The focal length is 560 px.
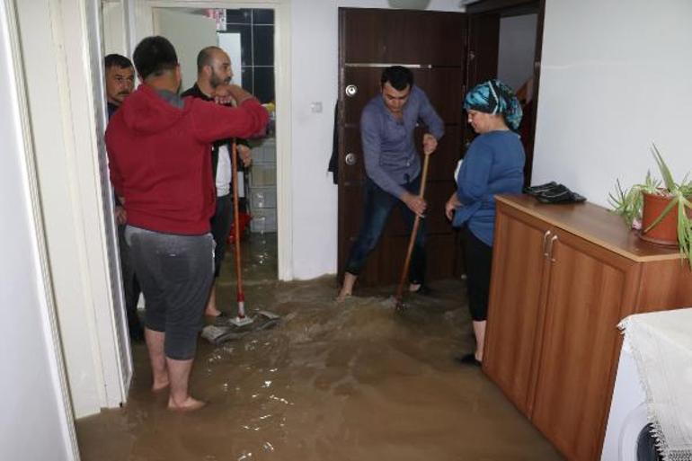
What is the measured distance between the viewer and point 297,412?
2.51 metres

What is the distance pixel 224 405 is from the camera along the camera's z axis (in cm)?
255

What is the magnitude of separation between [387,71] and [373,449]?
2.06 meters

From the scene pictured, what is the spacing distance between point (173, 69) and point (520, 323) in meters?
1.77

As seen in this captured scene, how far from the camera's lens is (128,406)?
251 centimetres

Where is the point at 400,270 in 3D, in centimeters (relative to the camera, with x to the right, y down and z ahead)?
(39, 29, 402)

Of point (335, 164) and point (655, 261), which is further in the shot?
point (335, 164)

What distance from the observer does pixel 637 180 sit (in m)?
2.28

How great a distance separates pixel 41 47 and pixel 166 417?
158 centimetres

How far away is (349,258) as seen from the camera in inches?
149

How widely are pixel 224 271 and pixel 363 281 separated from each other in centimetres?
110

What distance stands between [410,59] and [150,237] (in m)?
2.22

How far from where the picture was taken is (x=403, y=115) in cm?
346

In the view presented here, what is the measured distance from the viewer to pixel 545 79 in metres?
2.89

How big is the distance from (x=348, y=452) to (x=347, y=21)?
256 centimetres

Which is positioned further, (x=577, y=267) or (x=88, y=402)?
(x=88, y=402)

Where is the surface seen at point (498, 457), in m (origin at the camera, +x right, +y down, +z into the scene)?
(0.60, 0.90, 2.20)

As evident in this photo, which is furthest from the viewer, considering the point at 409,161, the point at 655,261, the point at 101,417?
the point at 409,161

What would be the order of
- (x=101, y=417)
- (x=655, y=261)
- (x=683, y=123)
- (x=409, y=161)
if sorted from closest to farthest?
(x=655, y=261) < (x=683, y=123) < (x=101, y=417) < (x=409, y=161)

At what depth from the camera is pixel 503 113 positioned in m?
2.54

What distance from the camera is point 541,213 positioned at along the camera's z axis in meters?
2.23

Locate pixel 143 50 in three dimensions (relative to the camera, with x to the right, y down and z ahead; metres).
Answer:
(-0.76, -0.68, 2.09)

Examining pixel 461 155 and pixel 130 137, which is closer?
pixel 130 137
